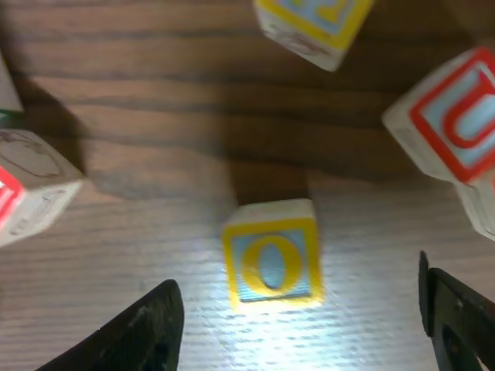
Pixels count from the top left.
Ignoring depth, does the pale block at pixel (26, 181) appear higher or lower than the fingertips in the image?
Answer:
Higher.
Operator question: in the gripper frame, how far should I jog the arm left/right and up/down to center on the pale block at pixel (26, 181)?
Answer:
Left: 84 mm / up: 29 mm.
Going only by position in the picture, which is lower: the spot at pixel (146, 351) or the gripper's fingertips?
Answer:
The spot at pixel (146, 351).
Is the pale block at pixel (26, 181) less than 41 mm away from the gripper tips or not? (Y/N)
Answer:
N.
